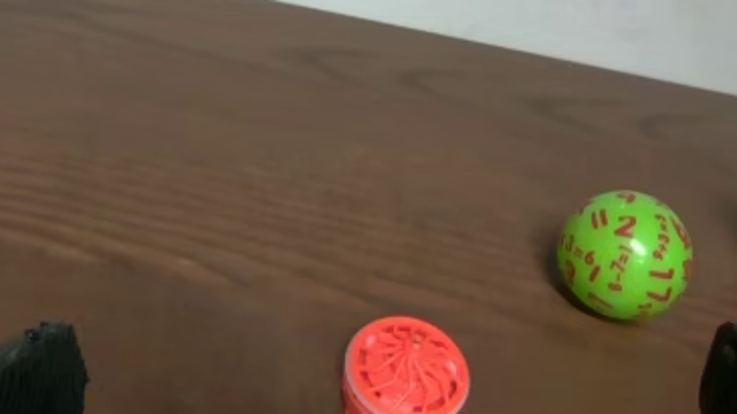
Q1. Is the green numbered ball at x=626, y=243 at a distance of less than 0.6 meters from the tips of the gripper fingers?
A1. Yep.

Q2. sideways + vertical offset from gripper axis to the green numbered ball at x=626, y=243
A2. 0.118 meters to the right, 0.117 meters down.

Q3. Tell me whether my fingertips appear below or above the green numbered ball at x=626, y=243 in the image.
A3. Below.

